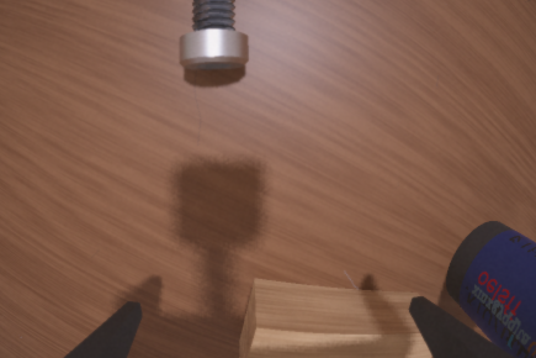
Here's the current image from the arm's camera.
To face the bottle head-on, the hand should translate 106 mm right and 2 mm down.
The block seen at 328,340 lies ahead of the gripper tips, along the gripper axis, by 6 mm.
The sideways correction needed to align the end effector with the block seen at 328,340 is 20 mm right.
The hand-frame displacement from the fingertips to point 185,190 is 38 mm left, 33 mm up and 39 mm forward.
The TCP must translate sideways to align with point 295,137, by 8 mm right.
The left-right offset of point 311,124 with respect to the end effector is 14 mm right.
